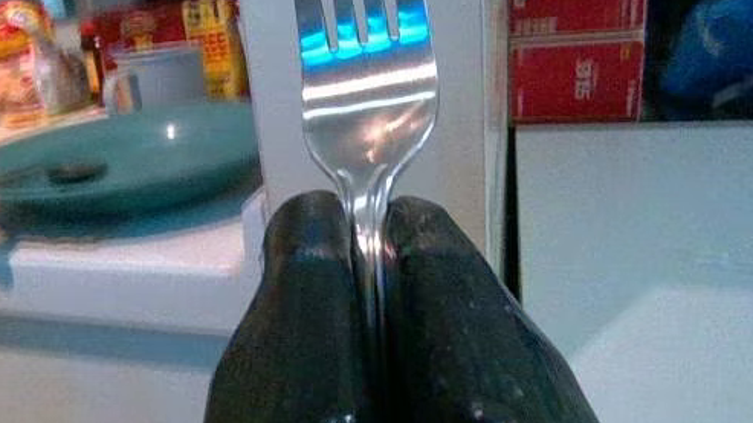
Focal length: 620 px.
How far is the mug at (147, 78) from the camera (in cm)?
55.0
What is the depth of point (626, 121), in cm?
73.3
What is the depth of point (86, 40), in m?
0.76
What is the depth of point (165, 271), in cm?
29.4
